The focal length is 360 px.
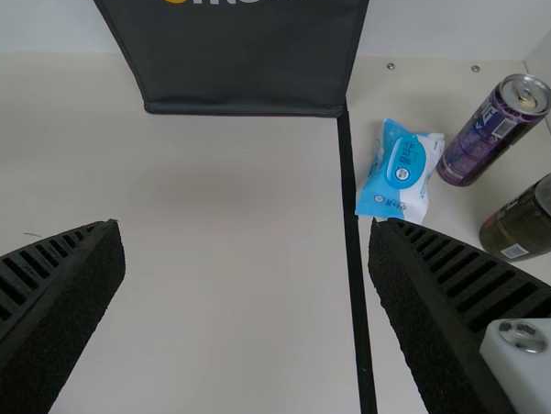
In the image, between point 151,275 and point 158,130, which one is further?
point 158,130

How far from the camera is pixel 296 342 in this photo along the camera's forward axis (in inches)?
16.14

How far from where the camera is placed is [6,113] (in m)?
0.534

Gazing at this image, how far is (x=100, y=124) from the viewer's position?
53.0 centimetres

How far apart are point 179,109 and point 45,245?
47.1cm

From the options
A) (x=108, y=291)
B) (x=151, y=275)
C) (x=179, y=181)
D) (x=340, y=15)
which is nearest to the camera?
(x=108, y=291)

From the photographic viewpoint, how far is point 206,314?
42.0 cm

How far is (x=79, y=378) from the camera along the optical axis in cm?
38.8

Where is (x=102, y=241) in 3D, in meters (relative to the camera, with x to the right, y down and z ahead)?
(-0.049, 0.010, 0.101)

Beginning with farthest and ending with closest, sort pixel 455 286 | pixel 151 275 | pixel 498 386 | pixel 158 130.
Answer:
pixel 158 130 → pixel 151 275 → pixel 455 286 → pixel 498 386

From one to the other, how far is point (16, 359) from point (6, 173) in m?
0.542

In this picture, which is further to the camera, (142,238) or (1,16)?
(1,16)

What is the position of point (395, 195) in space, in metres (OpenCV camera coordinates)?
(0.146, -0.013, 0.440)

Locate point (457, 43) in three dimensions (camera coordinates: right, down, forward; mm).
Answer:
(295, -264, 578)

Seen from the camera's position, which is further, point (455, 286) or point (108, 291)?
point (108, 291)

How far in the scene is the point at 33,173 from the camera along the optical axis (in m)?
0.493

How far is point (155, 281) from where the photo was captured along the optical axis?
435 millimetres

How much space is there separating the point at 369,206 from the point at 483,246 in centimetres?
16.0

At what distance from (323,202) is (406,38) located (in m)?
0.312

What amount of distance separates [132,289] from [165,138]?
220 millimetres

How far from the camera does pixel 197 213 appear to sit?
47.4 centimetres

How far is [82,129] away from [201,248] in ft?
0.861

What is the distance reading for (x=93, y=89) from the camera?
21.92 inches
